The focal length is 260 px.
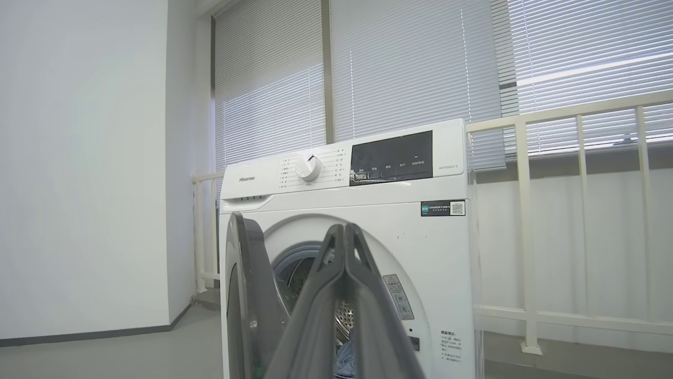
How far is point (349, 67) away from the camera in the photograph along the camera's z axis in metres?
1.277

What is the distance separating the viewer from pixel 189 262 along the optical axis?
1.796m

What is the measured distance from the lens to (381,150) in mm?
424

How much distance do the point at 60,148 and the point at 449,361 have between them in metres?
1.856

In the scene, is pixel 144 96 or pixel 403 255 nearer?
pixel 403 255

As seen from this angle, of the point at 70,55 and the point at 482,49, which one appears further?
the point at 70,55

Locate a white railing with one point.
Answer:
[526,220]

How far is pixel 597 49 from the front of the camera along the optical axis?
33.77 inches

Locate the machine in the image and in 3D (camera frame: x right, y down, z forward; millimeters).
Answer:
[368,220], at (54, 53, 433)

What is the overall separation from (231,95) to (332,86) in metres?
0.828

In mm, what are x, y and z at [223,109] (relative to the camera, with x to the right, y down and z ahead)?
(-790, -559, 1794)

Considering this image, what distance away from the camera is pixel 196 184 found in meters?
1.828

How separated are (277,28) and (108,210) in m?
1.425

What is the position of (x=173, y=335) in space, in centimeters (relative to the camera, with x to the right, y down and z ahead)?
(-94.6, 84.1, 146.2)

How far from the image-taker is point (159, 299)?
153.8 cm

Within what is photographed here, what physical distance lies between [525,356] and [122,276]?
204.0 cm

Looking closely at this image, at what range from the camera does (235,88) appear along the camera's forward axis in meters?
1.734

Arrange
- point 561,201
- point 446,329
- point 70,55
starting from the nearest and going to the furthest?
point 446,329 → point 561,201 → point 70,55

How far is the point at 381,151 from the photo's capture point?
42.3 centimetres

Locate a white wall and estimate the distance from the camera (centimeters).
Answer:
(78, 157), 128.6 centimeters
